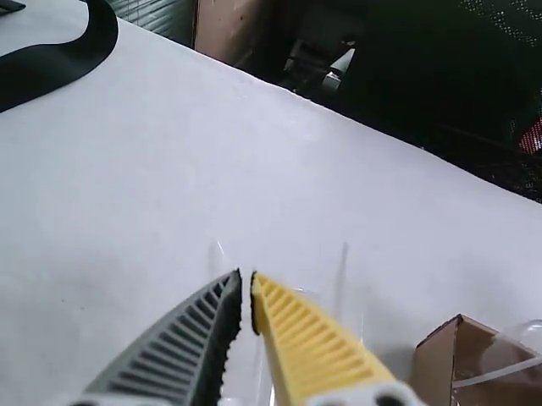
Query: Which sits closer to the camera, the spot at (324, 84) or the spot at (458, 27), in this frame?
Result: The spot at (458, 27)
Query: How far from the camera would you say the spot at (316, 210) is?
Result: 0.337 metres
Query: Tell me: the spot at (216, 273) or the spot at (84, 319), which is nearer the camera?
Result: The spot at (84, 319)
Query: Is the spot at (515, 352) farther from the camera than the spot at (193, 277), or is it the other way around?
Result: The spot at (193, 277)
